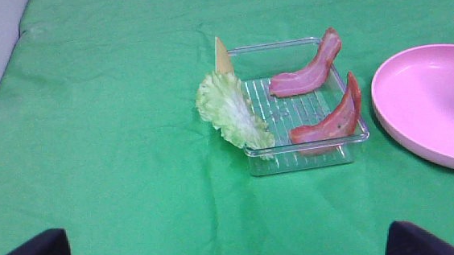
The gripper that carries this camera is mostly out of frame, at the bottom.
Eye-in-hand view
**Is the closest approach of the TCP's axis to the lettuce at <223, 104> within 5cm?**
Yes.

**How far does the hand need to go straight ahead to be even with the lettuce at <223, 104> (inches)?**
Roughly 12.8in ahead of the tips.

